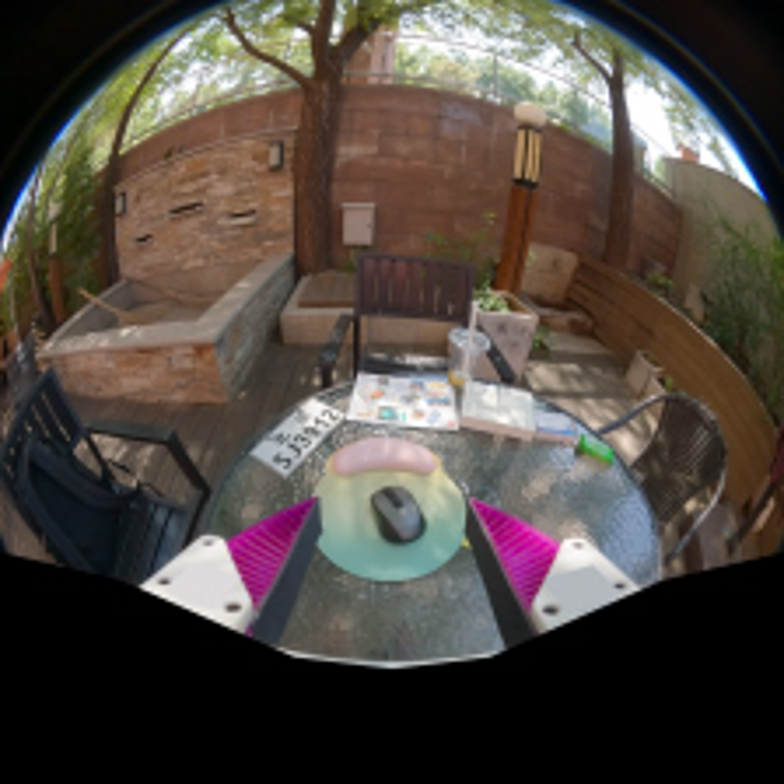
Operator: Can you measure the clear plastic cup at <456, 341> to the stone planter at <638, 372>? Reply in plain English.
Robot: About 96 in, straight-line.
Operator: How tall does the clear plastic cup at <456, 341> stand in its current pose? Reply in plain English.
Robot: It stands 4 in high.
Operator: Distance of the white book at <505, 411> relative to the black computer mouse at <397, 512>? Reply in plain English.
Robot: About 13 in.
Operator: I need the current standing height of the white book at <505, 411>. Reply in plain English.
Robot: Its top is 1 in up.
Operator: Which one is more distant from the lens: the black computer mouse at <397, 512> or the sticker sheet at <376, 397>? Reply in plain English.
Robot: It's the sticker sheet.
